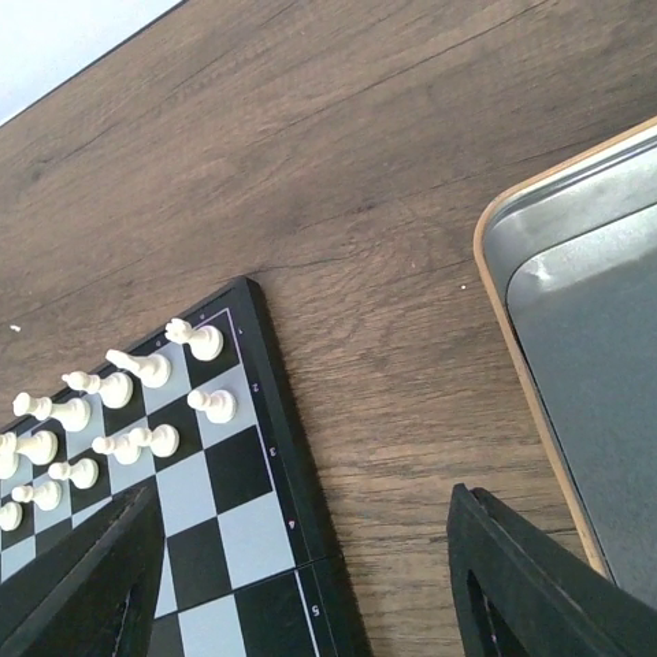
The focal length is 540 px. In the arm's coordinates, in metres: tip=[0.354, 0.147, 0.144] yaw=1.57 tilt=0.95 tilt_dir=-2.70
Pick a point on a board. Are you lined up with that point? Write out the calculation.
Board: at (253, 574)
Spot straight below the gripper: (483, 535)
Error right in the picture ≈ -0.092 m
Error up in the picture ≈ -0.015 m
Picture right, in the arm's axes = (cos(yaw), sin(yaw)) = (cos(1.57), sin(1.57)) = (0.001, 1.000)
Picture up, in the arm's axes = (-sin(yaw), cos(yaw)) = (-1.000, 0.001)
Move = error right × picture right + error up × picture up = -0.092 × (0.001, 1.000) + (-0.015) × (-1.000, 0.001) = (0.015, -0.092) m
Goal = tip + move = (0.354, 0.147) + (0.015, -0.092) = (0.369, 0.055) m
Distance to move = √(0.015² + (-0.092)²) = 0.093 m
Lined up (within 0.02 m)? 0.093 ≥ 0.02, so no
